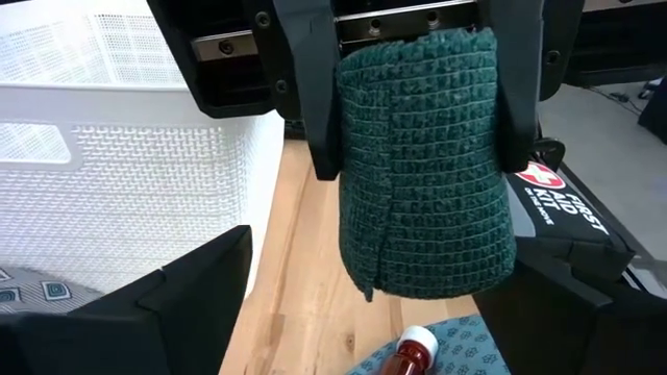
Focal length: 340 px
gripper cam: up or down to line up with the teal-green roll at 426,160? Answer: up
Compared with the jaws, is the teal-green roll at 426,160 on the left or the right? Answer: right
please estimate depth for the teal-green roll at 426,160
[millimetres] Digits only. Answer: 75
